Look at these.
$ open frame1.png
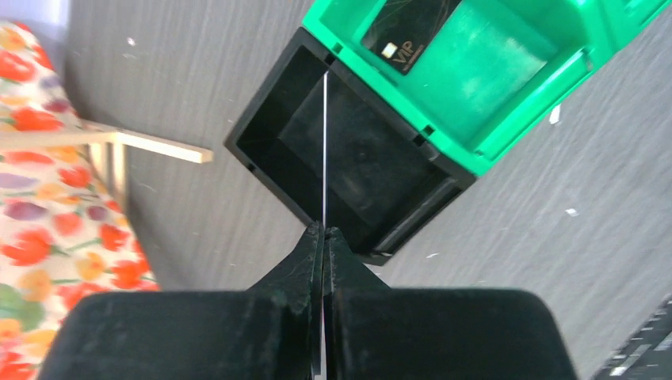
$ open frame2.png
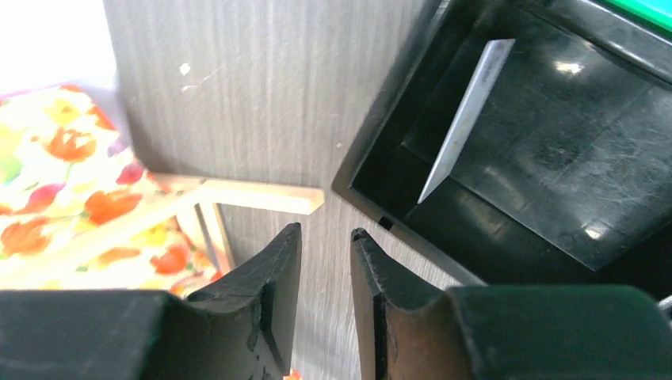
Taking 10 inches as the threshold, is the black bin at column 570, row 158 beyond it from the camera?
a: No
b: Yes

a

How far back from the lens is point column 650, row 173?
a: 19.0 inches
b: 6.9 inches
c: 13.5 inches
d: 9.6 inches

b

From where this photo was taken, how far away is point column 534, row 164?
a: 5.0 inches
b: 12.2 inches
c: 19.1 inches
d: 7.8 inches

d

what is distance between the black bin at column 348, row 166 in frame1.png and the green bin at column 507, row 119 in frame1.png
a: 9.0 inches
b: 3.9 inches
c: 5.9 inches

c

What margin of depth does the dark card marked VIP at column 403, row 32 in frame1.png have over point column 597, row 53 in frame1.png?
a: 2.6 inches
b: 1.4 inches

a

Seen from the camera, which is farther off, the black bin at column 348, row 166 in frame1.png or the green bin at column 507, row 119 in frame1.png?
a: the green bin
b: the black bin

b

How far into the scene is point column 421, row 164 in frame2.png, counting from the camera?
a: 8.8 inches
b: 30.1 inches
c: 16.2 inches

a

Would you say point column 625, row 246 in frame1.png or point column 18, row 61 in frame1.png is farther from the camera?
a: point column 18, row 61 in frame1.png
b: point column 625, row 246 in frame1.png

a

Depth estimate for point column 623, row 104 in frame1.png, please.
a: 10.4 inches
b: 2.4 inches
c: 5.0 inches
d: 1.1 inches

a

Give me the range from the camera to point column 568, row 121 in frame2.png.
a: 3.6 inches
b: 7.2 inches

b

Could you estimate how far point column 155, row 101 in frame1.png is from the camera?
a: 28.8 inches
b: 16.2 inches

b

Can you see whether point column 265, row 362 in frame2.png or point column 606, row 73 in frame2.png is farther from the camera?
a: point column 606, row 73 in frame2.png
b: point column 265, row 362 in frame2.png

a

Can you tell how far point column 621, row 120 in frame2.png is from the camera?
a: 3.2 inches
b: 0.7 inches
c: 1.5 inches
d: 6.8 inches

d

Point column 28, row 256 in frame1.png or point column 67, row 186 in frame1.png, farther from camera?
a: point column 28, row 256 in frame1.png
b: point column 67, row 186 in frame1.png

b

